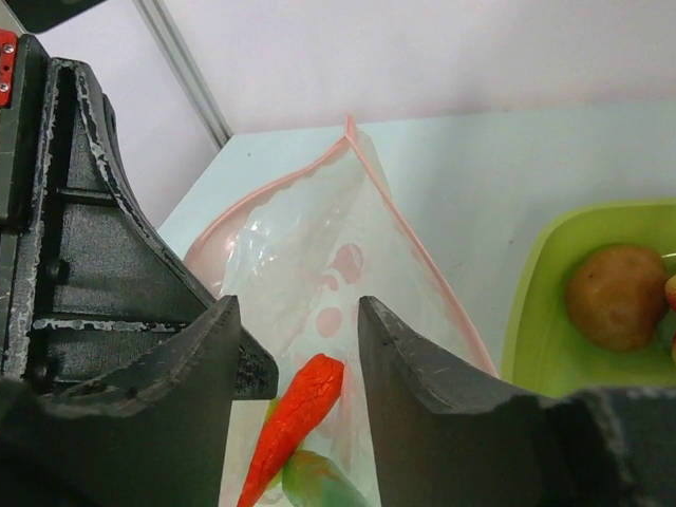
<question>How far is the spot at column 208, row 101 beyond the spot at column 124, row 359 as seen from the camera?</question>
<answer>27.5 in</answer>
<question>Estimate the camera's range to the spot at column 375, row 36.</question>
<answer>25.2 in</answer>
<question>What distance separates the spot at column 127, row 70 from the camera?</question>
<answer>27.7 in</answer>
